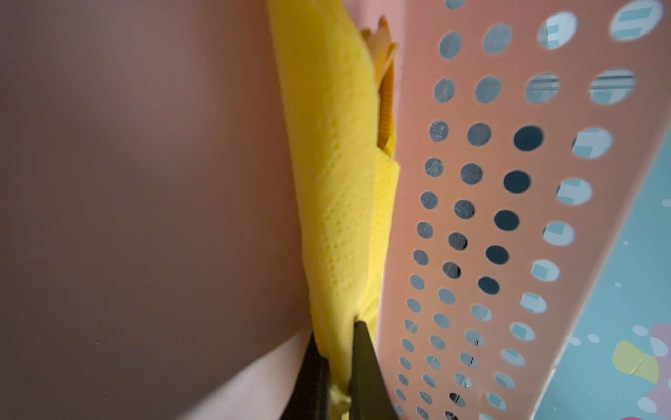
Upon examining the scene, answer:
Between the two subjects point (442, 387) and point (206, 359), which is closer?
point (206, 359)

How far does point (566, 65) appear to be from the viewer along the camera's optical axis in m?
0.075

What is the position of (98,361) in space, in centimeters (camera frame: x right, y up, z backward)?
(-5.3, -3.3, -5.1)

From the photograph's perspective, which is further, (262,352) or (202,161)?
(262,352)

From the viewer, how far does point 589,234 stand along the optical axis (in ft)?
0.271

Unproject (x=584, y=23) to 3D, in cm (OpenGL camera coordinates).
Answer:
(7.3, 5.0, -7.0)

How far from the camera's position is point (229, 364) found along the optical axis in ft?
0.253

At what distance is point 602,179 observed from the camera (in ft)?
0.259

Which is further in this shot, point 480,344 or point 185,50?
point 480,344

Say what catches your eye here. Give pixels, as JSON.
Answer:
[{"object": "paper napkin", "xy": [341, 182]}, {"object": "utensils", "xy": [384, 72]}]

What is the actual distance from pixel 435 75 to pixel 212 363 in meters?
0.127

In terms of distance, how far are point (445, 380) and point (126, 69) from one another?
7.16 inches

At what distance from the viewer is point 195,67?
0.049m

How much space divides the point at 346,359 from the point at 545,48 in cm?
11.3

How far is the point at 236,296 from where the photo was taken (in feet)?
0.239

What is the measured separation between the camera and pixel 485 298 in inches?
4.33

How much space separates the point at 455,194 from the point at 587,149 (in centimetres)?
4.3

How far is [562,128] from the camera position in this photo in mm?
80
